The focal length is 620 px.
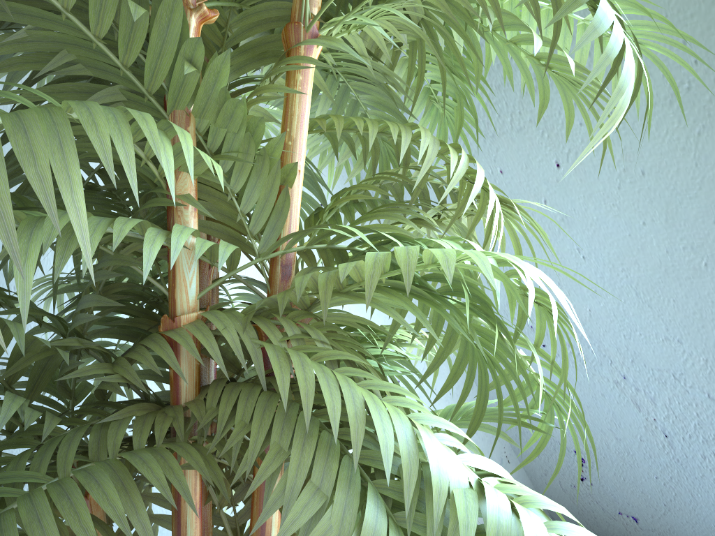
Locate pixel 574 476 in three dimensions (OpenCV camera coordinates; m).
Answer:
(0.75, 0.72, 2.15)

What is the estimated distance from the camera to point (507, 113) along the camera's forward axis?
4.61 feet

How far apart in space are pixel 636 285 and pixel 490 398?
90cm

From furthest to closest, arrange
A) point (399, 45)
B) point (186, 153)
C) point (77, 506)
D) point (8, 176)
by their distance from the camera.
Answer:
point (399, 45), point (8, 176), point (186, 153), point (77, 506)

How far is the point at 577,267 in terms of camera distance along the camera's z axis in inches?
60.8

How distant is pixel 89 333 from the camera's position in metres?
0.59

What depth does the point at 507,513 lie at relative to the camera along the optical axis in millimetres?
356

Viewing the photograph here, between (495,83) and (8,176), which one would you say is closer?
(8,176)

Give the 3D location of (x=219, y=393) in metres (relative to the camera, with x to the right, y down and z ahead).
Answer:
(-0.11, 0.10, 0.48)

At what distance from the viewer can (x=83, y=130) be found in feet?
1.53

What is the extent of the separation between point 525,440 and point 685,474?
587 mm

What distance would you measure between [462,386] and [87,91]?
1895 mm

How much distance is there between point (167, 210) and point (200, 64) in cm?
12

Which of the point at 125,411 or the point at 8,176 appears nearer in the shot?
the point at 125,411

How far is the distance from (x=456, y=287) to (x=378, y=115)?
32cm

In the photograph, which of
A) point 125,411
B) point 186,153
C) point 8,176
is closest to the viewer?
point 186,153

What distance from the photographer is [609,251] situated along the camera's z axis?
4.74 feet

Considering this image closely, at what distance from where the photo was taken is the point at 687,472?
173cm

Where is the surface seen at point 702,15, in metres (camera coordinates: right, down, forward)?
(0.57, -0.41, 1.01)

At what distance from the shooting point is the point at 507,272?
0.55 metres

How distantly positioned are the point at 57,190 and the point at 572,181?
1.10 m

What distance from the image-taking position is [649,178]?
4.14 feet

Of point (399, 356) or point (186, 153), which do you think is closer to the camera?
point (186, 153)
